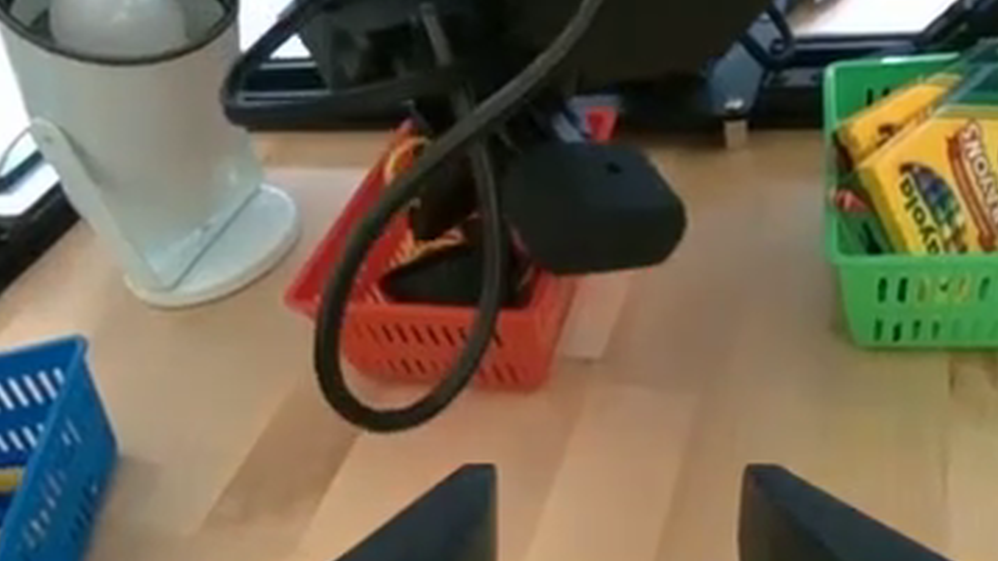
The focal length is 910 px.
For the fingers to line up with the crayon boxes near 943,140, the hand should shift 15.7 cm to the right.
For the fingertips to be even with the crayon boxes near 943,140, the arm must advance 27.9 cm.
